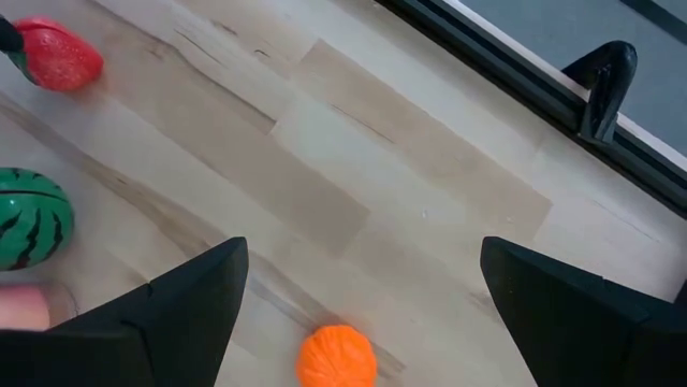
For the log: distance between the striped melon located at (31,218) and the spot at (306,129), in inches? 7.0 in.
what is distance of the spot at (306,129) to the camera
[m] 0.264 m.
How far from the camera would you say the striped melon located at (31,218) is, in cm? 20.4 cm.
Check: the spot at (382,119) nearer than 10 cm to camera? Nope.
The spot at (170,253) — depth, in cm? 24.8 cm.
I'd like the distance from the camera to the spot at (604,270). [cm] 26.4 cm.
